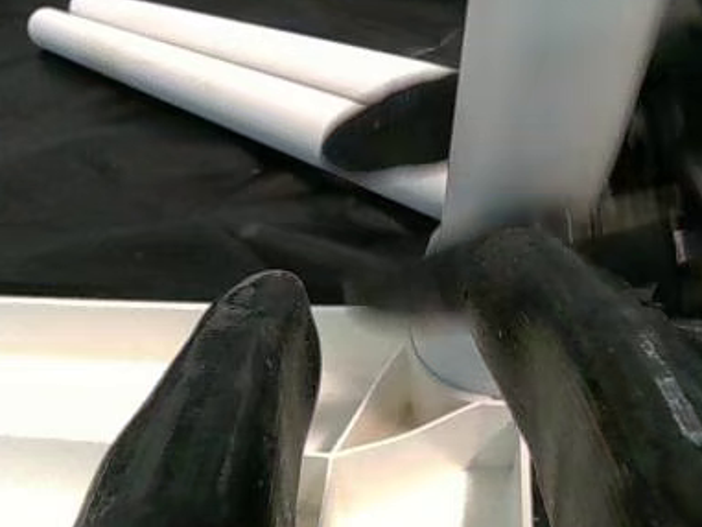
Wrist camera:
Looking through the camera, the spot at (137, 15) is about 38.6 cm away.
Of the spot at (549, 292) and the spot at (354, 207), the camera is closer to the spot at (549, 292).
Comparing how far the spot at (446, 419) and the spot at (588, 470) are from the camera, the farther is the spot at (446, 419).
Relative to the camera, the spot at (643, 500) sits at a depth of 6.2 cm.
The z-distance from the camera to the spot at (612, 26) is 13.0 cm.
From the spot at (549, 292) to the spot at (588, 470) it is 1.9 cm.
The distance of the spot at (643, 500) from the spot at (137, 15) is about 38.4 cm.
